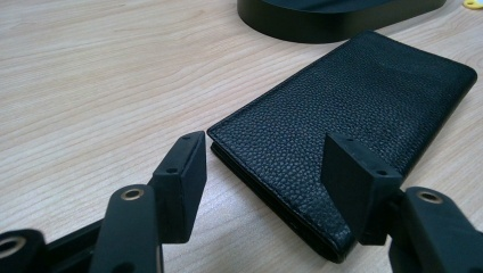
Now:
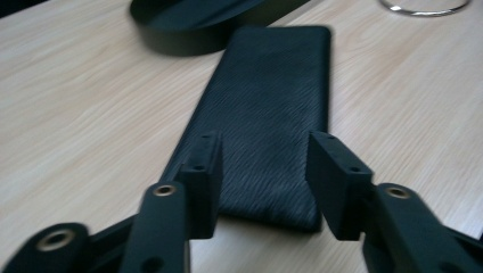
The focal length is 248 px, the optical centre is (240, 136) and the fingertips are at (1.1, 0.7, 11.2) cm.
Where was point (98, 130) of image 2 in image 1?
[199, 89]
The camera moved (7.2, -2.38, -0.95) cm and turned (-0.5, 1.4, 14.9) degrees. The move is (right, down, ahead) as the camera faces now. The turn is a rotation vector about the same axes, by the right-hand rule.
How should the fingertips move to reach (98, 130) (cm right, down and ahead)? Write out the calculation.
Same point in image 1: (199, 89)
Lens distortion: small
Corrected for the turn = (199, 89) rotated by (0.5, -1.4, -14.9) degrees = (182, 100)
Disparity in x = 182 − 98 = 84 px
Pixels from centre = 182 − 240 = -58 px
Depth = (focal length × move right − pixels from centre × move ahead) / disparity = (248 × 7.2 − (-58) × (-0.95)) / 84 = (1785.6 − 55.1) / 84 = 1730.5 / 84 = 20.6 cm
Right of the camera = (x − centre x) × depth / focal length = (98 − 240) × 20.6 / 248 = -11.8 cm
Down from the camera = (y − centre y) × depth / focal length = (130 − 136) × 20.6 / 248 = -0.5 cm
Offset = (right, down, depth) − fingertips = (-11.8, -0.5, 20.6) − (1.1, 0.7, 11.2) = (-12.9, -1.2, 9.4) cm
Between the fingers? no
